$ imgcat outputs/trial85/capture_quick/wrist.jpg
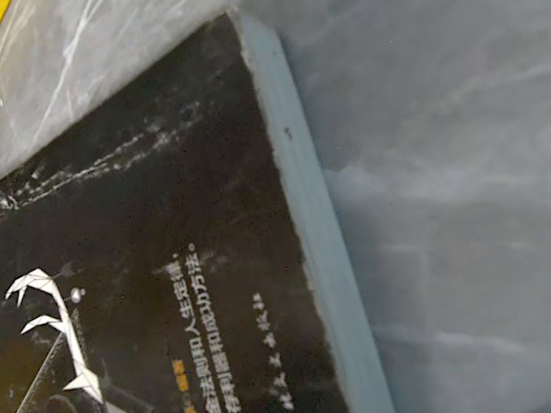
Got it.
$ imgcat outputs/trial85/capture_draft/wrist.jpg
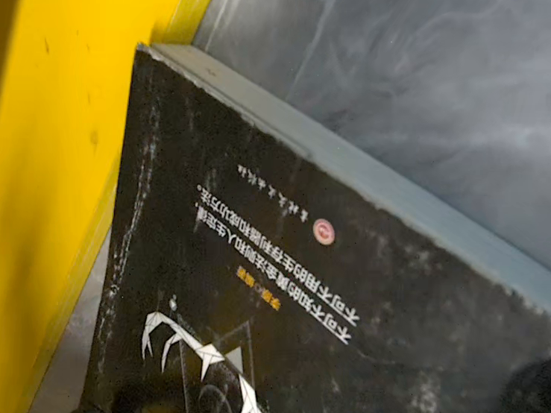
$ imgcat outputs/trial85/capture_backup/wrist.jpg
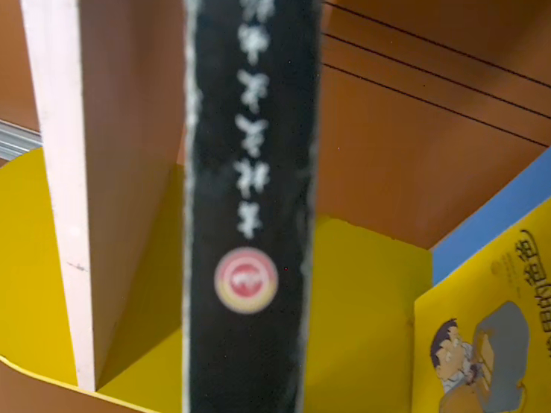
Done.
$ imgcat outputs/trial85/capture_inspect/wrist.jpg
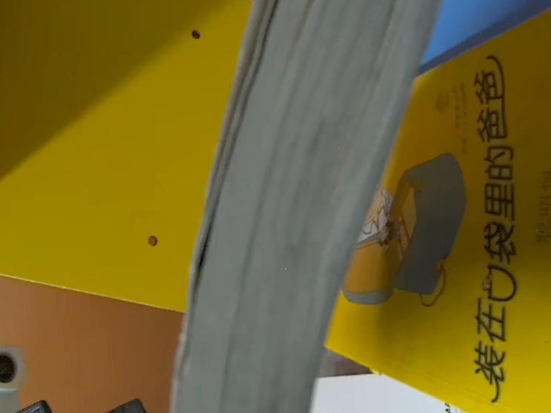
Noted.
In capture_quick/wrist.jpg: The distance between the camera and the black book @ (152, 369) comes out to 0.12 metres.
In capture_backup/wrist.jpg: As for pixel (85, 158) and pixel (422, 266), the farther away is pixel (422, 266).
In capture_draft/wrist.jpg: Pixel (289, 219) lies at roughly 0.13 metres from the camera.
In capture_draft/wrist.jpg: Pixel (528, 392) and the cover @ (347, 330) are 0.04 metres apart.
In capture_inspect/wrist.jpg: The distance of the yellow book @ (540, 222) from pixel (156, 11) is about 0.24 metres.
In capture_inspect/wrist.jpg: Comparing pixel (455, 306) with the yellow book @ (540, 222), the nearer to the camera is the yellow book @ (540, 222).
